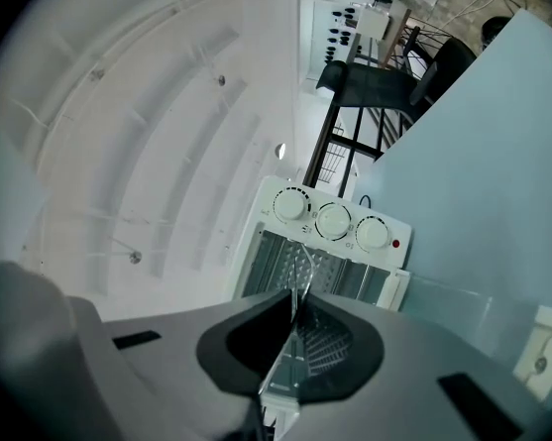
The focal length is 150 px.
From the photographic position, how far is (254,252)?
0.221m

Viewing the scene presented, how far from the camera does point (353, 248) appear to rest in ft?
0.632

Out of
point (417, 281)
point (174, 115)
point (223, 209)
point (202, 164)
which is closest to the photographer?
point (417, 281)

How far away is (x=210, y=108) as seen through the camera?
2842 millimetres

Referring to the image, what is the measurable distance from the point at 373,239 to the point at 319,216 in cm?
8.3

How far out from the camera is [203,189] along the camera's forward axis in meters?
3.692

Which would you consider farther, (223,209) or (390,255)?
(223,209)

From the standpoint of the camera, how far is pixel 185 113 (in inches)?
93.19

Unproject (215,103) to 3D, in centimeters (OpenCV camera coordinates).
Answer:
(-147.8, -269.2, 288.3)

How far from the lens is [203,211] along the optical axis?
3.909 meters

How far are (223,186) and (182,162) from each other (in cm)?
152.0

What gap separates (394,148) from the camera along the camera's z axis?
1.098ft

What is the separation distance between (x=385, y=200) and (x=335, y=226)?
26.0 centimetres

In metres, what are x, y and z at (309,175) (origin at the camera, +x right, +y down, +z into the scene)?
(0.192, -0.259, 0.829)

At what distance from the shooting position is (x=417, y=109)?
0.505 metres

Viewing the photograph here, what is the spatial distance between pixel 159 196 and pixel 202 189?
118.3 centimetres

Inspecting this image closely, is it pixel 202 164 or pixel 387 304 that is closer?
pixel 387 304

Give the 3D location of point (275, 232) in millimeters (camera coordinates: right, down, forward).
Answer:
(-2, 17, 216)

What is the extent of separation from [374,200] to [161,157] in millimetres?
3317

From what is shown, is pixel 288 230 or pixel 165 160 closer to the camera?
pixel 288 230

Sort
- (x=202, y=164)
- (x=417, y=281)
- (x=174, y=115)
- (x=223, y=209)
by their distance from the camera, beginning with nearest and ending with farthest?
(x=417, y=281)
(x=174, y=115)
(x=202, y=164)
(x=223, y=209)

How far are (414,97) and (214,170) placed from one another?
4.152 meters

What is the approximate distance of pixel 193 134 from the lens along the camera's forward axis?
2808 millimetres
